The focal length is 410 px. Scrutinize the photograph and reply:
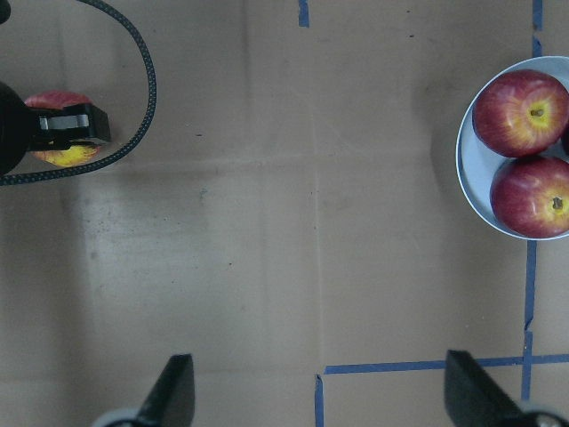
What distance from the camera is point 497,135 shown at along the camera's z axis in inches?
14.66

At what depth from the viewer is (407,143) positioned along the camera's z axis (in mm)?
430

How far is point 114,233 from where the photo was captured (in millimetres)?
444

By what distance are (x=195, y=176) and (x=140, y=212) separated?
0.234 feet

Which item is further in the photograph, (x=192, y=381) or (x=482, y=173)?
(x=482, y=173)

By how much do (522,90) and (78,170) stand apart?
0.430 metres

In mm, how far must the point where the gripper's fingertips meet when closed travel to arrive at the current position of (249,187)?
295

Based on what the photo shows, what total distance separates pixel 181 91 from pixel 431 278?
33.3 cm

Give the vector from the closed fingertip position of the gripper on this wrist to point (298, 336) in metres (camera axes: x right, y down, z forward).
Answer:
(-0.001, 0.081, 0.299)

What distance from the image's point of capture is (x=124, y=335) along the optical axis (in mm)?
459

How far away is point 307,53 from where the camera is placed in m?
0.419

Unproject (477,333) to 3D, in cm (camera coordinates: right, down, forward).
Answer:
(21.0, 13.7, 45.7)

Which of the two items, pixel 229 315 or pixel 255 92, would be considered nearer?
pixel 255 92

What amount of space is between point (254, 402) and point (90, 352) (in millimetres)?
194

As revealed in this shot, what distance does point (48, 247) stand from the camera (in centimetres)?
44.7

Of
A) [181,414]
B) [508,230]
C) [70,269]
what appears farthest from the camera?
[70,269]

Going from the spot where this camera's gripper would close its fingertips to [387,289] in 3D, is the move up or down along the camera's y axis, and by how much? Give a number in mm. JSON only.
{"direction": "down", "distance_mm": 27}

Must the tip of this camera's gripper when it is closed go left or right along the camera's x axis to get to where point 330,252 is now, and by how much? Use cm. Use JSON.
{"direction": "right", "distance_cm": 3.3}

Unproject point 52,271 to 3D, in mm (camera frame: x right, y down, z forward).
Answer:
(-261, 67, 450)

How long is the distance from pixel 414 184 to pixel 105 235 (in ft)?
1.104

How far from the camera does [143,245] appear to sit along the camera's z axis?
44.6cm

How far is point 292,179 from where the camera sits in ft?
1.429

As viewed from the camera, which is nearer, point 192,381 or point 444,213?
point 192,381

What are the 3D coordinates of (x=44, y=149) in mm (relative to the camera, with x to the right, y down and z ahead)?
(-199, -50, 333)

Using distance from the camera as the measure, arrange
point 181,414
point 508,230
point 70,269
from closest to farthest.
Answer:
point 181,414 < point 508,230 < point 70,269

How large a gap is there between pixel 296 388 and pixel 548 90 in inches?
15.42

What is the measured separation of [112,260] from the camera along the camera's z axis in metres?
0.448
